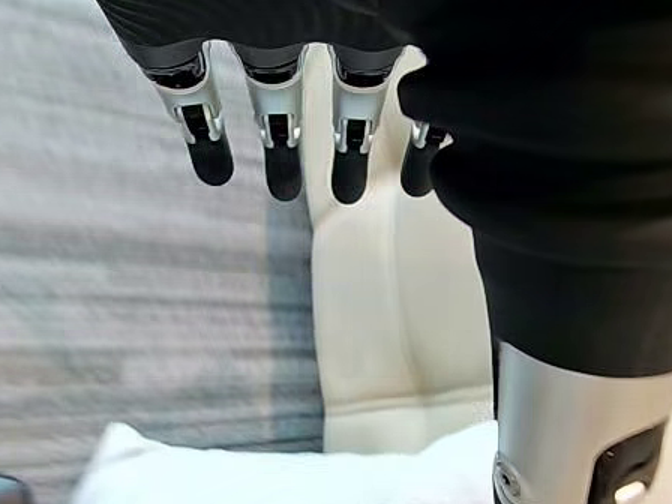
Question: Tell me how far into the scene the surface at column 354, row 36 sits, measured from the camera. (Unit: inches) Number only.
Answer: 3.5

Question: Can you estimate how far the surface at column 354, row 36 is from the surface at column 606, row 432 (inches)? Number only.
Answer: 3.0

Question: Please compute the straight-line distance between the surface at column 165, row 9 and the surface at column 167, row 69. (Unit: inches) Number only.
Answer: 1.8

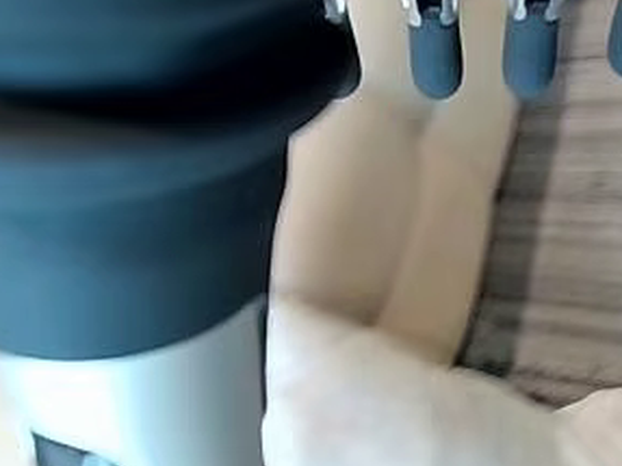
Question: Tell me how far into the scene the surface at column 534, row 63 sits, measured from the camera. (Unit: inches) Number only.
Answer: 6.9

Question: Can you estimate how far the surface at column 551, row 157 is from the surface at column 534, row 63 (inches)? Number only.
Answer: 23.8

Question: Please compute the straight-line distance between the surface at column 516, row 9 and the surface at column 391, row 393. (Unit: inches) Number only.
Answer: 13.5

